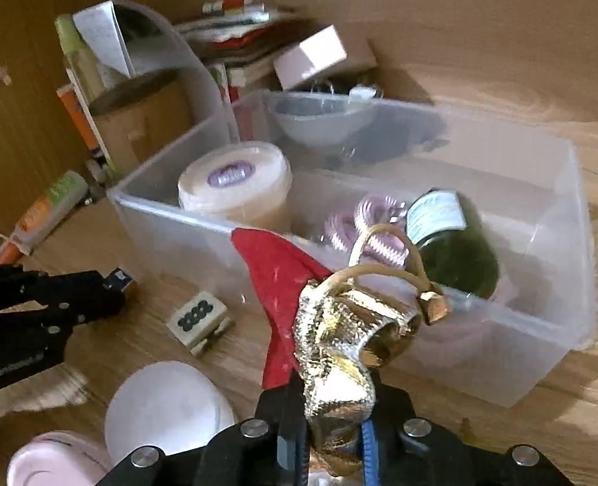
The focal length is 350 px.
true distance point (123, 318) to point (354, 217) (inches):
6.8
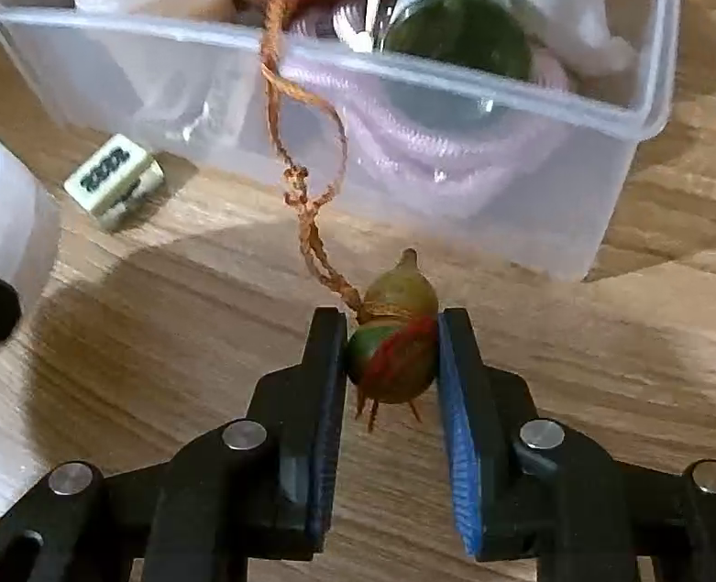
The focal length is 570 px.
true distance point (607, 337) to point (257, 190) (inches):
5.2
